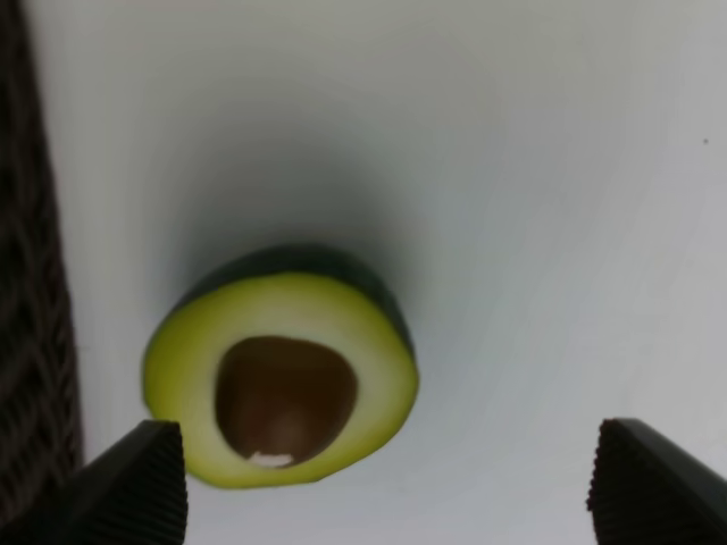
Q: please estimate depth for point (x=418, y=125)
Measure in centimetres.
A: ~16.2 cm
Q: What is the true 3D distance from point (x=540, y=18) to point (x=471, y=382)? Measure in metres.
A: ~0.093 m
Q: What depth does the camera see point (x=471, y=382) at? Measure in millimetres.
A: ~188 mm
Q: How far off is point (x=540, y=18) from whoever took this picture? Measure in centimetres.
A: ~14.7 cm
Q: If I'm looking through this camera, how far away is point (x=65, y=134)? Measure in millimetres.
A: ~187 mm
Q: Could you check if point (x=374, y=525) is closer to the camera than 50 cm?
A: Yes
